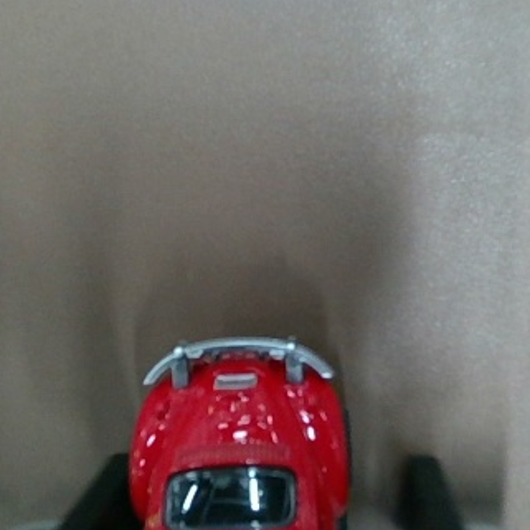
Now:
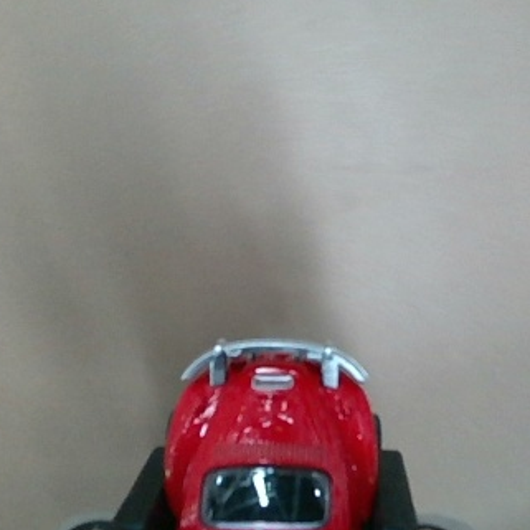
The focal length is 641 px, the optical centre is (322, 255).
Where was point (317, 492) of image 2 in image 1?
moved
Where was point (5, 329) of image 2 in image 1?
[86, 140]
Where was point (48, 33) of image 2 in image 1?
out of view
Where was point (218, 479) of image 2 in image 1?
moved
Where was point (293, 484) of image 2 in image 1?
moved
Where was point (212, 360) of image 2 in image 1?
moved
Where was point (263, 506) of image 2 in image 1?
moved
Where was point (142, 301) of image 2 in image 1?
[352, 180]
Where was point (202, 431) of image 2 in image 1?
moved
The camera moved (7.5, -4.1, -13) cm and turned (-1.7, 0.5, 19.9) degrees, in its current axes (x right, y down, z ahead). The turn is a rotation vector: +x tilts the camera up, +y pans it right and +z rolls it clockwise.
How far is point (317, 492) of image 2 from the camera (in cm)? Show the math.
In image 1: it moved, so can't triangulate
Depth ~ 12.3 cm
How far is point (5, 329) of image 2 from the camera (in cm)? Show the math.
In image 1: (86, 140)
Lens distortion: small
Without the rotation = (86, 140) rotated by (1.7, -0.5, -19.9) degrees = (50, 209)
Parallax in y = 209 - 329 = -120 px
Pixels from centre = 209 - 255 = -46 px
Depth = (focal length * move down - pixels from centre * move ahead) / parallax = (641 * (-4.1) - (-46) * (-13)) / (-120) = (-2628.1 - 598) / (-120) = -3226.1 / (-120) = 26.9 cm
